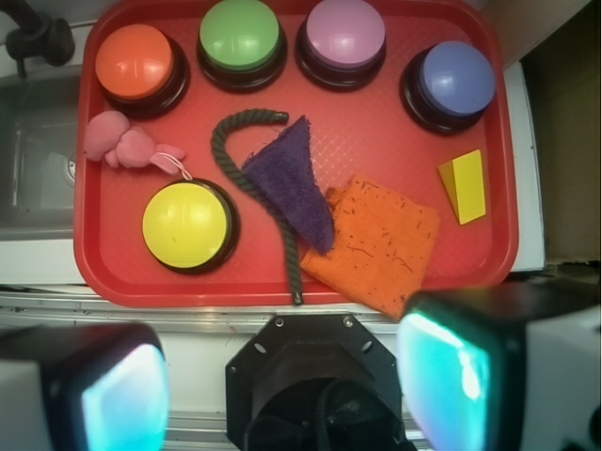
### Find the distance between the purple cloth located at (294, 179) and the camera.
26.7 cm

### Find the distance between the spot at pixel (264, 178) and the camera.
26.7 cm

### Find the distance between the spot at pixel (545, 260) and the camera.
30.9 cm

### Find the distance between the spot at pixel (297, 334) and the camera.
27.2 cm

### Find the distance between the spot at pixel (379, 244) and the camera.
27.0 cm

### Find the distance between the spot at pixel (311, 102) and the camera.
29.5 cm

